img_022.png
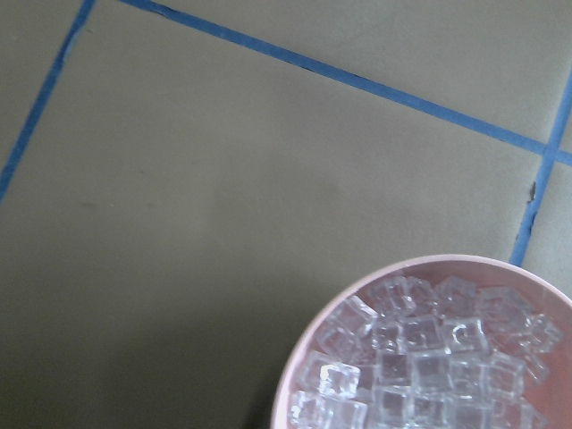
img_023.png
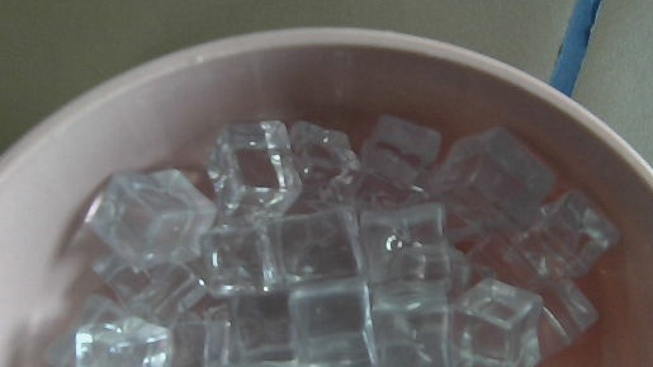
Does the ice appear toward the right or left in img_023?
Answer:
left
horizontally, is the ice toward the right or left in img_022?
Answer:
right
